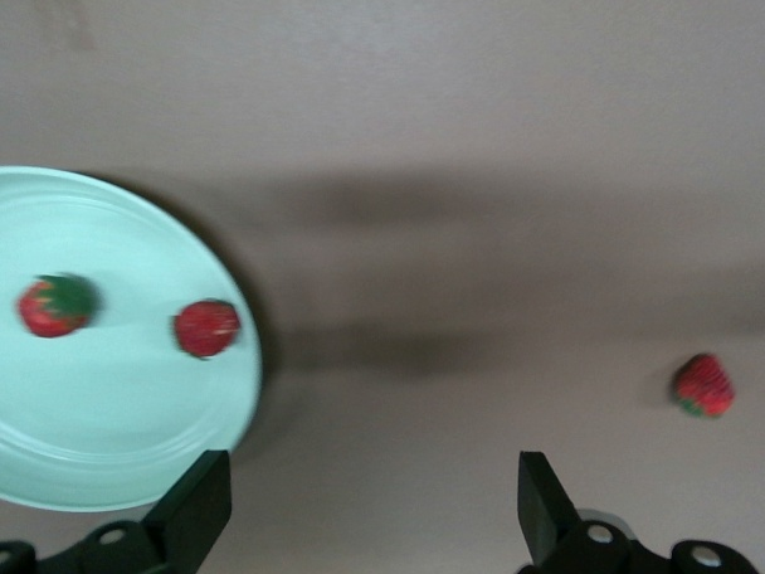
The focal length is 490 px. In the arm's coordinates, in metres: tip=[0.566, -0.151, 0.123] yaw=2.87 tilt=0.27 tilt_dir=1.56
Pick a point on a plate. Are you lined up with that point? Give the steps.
Plate: pixel (113, 399)
Spot straight below the gripper: (372, 308)
Error right in the picture ~ -0.154 m
Error up in the picture ~ -0.046 m
Picture right, in the arm's axes = (cos(yaw), sin(yaw)) = (cos(2.87), sin(2.87)) = (-0.963, 0.268)
Picture up, in the arm's axes = (-sin(yaw), cos(yaw)) = (-0.268, -0.963)
Move = error right * picture right + error up * picture up = -0.154 * (-0.963, 0.268) + (-0.046) * (-0.268, -0.963) = (0.161, 0.003) m
New position = tip + move = (0.566, -0.151) + (0.161, 0.003) = (0.727, -0.148) m
Length of the move = sqrt(0.161**2 + 0.003**2) = 0.161 m
Lined up (within 0.02 m)? 0.161 >= 0.02, so no
